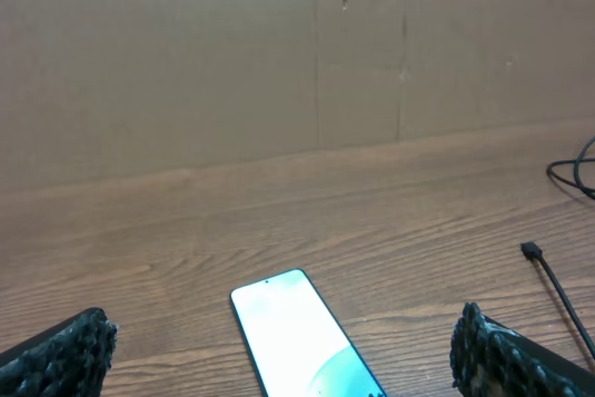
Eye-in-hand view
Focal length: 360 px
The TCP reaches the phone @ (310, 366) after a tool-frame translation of two centimetres to the right, fifteen centimetres down and eleven centimetres forward.
